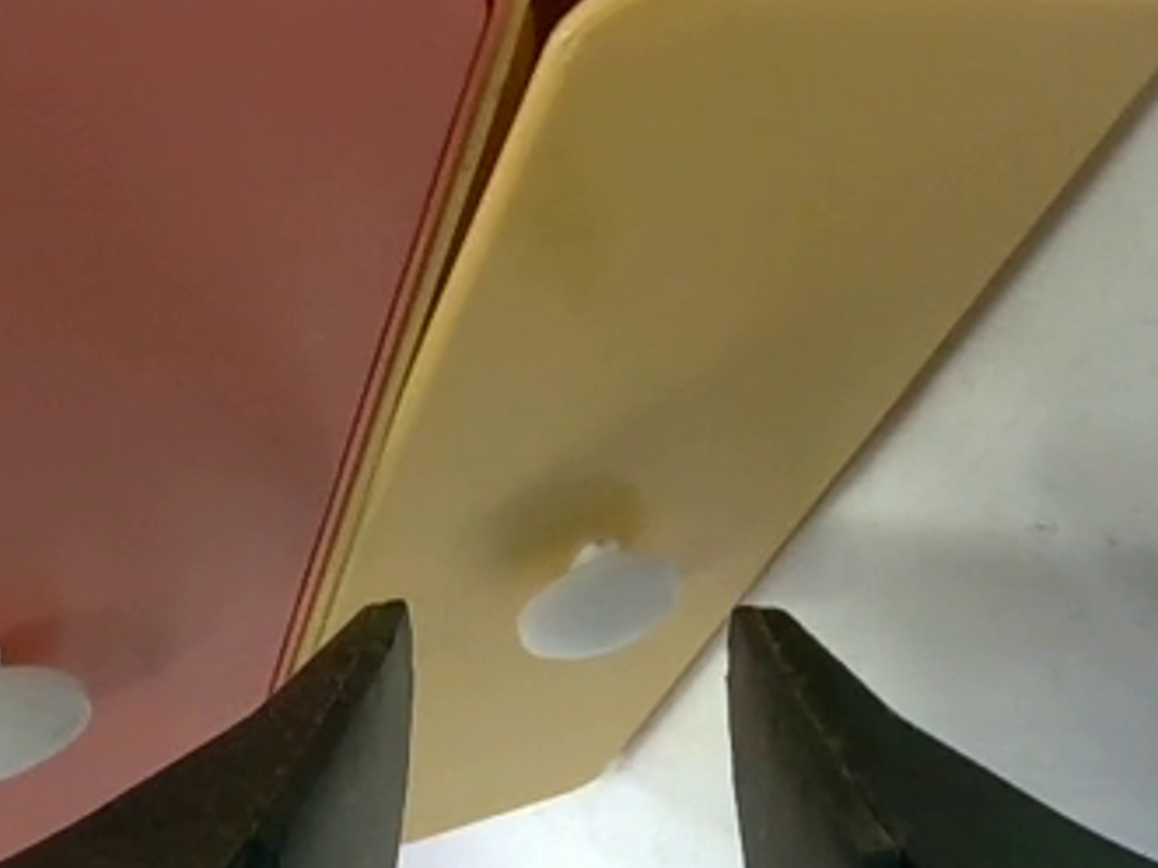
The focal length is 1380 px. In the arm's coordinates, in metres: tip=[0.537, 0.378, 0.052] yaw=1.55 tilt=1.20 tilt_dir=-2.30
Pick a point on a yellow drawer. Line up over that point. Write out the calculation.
Yellow drawer: pixel (809, 250)
Spot straight below the gripper: (971, 573)
Error right in the picture ≈ 0.015 m (as if seen from straight overhead; perspective puts the point's pixel left of the landing spot)
Error up in the picture ≈ 0.043 m
Picture right, in the arm's axes = (cos(yaw), sin(yaw)) = (cos(1.55), sin(1.55)) = (0.021, 1.000)
Picture up, in the arm's axes = (-sin(yaw), cos(yaw)) = (-1.000, 0.021)
Move = error right * picture right + error up * picture up = 0.015 * (0.021, 1.000) + 0.043 * (-1.000, 0.021) = (-0.043, 0.016) m
Target = tip + move = (0.537, 0.378) + (-0.043, 0.016) = (0.494, 0.394) m
Distance to move = sqrt((-0.043)^2 + 0.016^2) = 0.046 m
Lined up already (within 0.02 m)? 0.046 >= 0.02, so no
